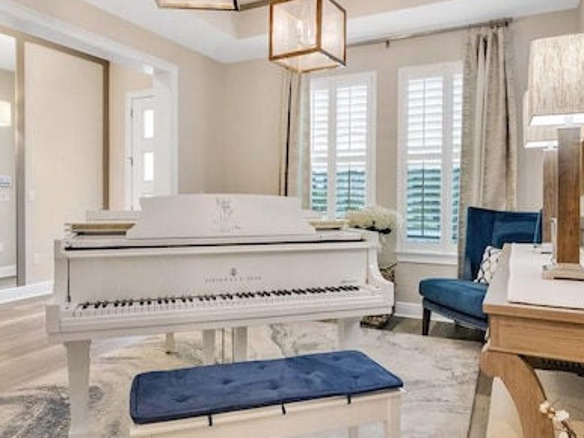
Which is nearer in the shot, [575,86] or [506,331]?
[506,331]

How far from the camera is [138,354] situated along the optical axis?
10.7ft

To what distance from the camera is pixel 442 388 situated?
8.71ft

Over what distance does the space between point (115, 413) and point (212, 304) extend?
950 millimetres

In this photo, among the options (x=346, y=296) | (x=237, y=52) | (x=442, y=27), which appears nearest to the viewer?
(x=346, y=296)

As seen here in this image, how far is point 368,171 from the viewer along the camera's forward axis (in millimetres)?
4543

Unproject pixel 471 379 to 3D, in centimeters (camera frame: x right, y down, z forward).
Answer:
(113, 101, 278)

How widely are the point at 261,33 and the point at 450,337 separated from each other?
3.28 meters

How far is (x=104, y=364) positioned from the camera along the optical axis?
307 centimetres

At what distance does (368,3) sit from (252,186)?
7.37 ft

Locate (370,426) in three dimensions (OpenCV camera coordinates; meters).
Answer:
(0.39, 1.03, 2.20)

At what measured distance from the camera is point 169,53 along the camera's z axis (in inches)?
177

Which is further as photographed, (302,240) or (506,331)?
(302,240)

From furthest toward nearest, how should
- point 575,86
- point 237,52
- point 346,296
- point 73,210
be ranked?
point 73,210
point 237,52
point 346,296
point 575,86

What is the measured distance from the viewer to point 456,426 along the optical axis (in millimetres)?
2210

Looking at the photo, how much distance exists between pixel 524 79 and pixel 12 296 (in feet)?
18.5

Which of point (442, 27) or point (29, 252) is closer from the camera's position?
point (442, 27)

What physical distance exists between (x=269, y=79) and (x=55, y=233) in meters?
3.27

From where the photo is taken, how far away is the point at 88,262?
193 centimetres

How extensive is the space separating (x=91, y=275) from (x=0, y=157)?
519 cm

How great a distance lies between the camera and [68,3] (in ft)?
11.5

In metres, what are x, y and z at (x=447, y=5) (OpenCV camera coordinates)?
(1.27, -1.75, 3.64)

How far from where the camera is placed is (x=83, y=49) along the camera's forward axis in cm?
387
